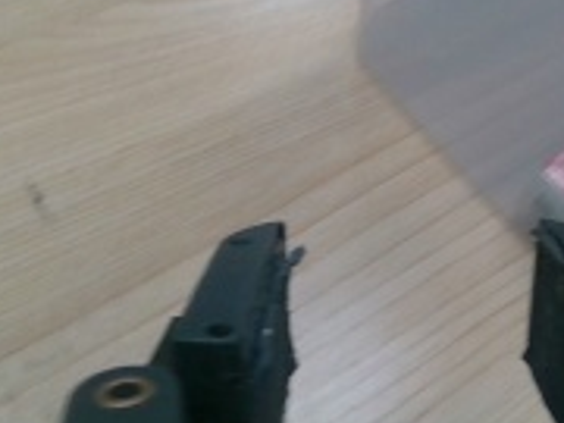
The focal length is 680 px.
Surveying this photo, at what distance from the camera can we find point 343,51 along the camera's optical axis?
0.25 metres

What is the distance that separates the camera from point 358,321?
190mm

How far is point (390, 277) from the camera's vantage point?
0.20 m

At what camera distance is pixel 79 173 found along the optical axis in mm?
217

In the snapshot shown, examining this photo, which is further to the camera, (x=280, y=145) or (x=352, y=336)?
(x=280, y=145)

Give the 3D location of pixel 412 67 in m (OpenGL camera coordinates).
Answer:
(0.044, 0.048, -0.227)

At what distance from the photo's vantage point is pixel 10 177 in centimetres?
21.5

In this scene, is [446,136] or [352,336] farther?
[446,136]

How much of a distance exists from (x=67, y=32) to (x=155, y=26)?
0.099 feet

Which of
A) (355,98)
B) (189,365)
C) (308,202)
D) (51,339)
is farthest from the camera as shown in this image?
(355,98)

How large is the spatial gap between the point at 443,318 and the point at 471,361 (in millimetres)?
15

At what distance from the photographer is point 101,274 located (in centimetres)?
19.8

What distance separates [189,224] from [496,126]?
0.331 feet

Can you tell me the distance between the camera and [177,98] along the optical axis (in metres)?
0.23

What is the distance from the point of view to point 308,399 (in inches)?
7.01

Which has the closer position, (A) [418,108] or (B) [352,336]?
(B) [352,336]

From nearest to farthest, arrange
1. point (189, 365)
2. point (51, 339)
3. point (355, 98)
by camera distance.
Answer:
point (189, 365) → point (51, 339) → point (355, 98)

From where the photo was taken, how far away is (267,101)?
23.4cm

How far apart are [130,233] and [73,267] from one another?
0.02 m

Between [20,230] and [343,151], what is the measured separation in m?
0.10

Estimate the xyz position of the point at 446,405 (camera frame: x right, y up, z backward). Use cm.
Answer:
(4.4, -5.2, -17.7)

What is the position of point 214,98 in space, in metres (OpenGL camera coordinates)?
(-0.022, 0.038, -0.234)
